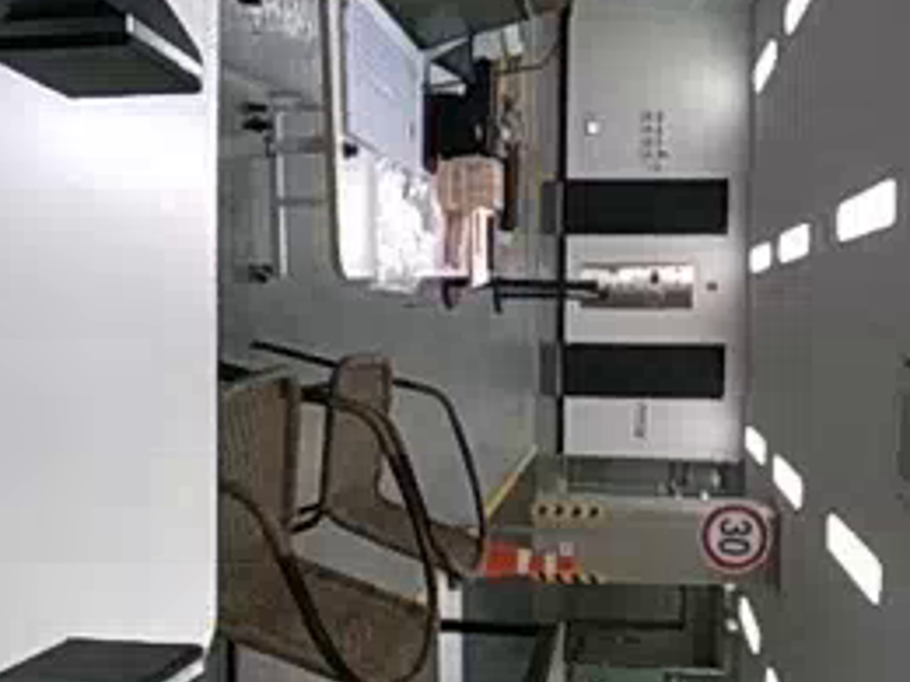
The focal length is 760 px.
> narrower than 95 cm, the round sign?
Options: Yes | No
Yes
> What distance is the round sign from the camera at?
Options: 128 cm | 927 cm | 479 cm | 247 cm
479 cm
